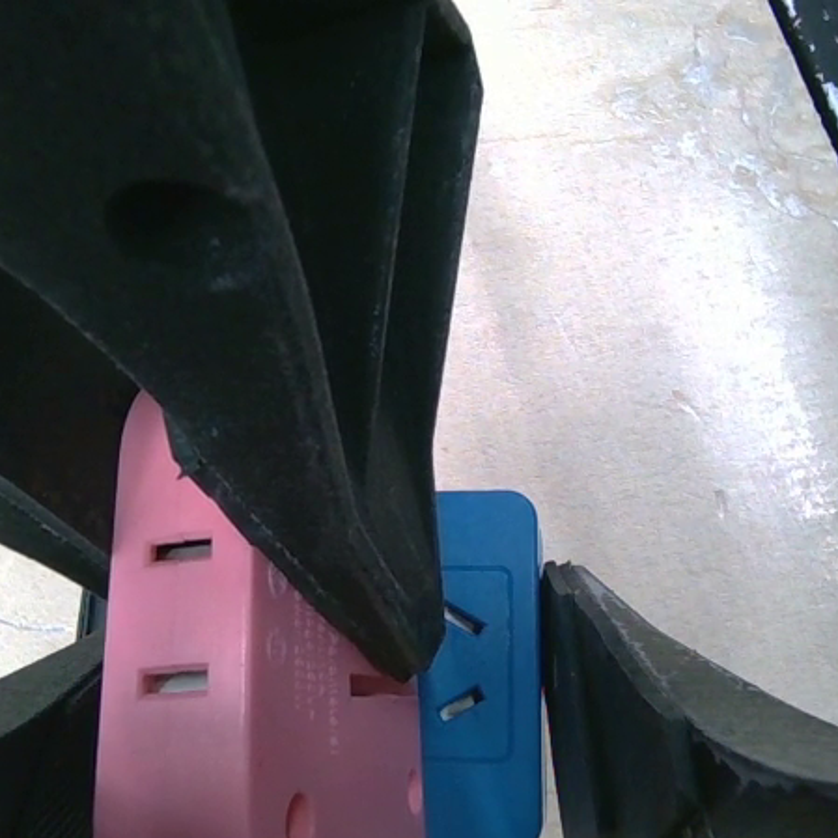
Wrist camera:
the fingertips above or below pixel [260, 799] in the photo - above
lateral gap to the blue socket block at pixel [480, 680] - 0.016 meters right
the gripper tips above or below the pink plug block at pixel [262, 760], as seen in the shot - above
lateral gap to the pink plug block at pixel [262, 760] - 0.008 meters left
